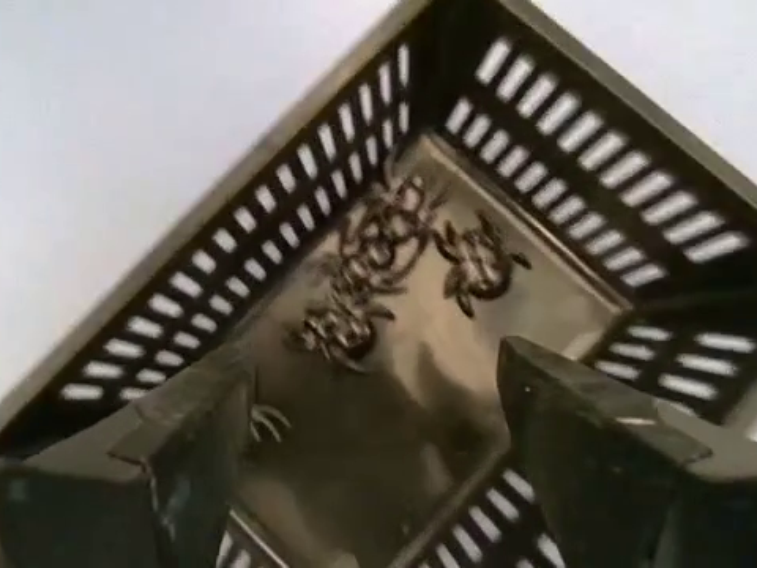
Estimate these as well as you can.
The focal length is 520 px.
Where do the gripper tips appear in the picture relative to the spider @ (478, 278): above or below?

below

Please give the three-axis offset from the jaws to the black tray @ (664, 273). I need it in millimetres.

79 to the right / 11 up / 32 forward

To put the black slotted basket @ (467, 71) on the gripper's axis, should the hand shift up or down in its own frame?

up

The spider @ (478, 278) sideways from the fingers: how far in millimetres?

35 to the right

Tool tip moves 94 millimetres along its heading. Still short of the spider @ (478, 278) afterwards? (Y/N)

N

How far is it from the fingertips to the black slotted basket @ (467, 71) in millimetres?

82

